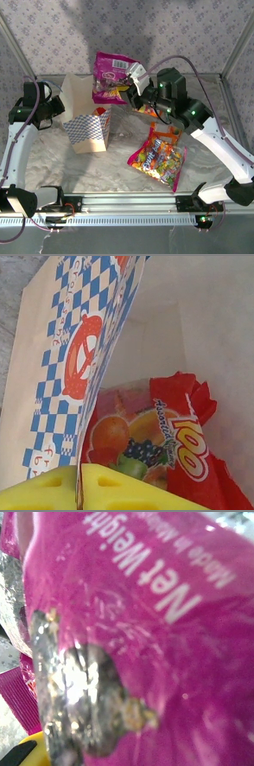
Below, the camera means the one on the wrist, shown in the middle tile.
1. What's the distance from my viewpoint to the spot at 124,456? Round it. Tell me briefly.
About 28 cm from the camera.
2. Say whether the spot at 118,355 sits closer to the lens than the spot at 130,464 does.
No
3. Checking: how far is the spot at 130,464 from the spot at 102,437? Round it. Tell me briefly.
Roughly 3 cm.
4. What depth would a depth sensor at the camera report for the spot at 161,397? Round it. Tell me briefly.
About 30 cm.
